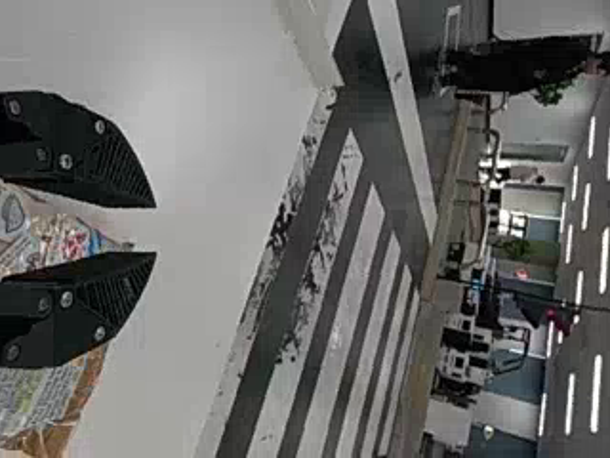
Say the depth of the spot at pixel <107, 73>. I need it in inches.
13.7 in

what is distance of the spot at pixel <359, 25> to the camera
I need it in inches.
111.1 in

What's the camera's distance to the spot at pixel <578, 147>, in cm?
1192.2 cm

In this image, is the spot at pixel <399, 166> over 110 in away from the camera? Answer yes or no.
yes

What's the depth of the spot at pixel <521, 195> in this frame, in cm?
1344.2 cm

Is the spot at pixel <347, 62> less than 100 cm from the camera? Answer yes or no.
no

